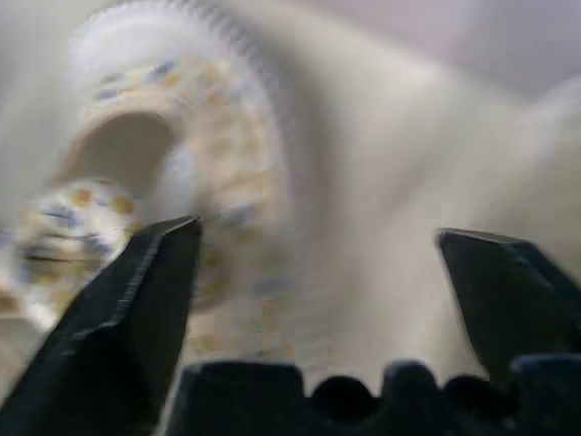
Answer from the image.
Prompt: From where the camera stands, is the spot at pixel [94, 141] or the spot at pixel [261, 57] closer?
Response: The spot at pixel [94, 141]

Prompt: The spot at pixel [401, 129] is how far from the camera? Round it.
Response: 15 cm

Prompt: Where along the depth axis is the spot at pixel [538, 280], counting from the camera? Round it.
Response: 7 cm

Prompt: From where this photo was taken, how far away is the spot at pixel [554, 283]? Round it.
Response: 7 cm

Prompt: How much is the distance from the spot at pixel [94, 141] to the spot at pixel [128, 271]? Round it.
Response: 8 cm

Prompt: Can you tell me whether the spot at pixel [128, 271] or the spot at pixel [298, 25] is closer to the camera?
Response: The spot at pixel [128, 271]

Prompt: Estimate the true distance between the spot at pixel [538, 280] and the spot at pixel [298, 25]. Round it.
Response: 13 cm

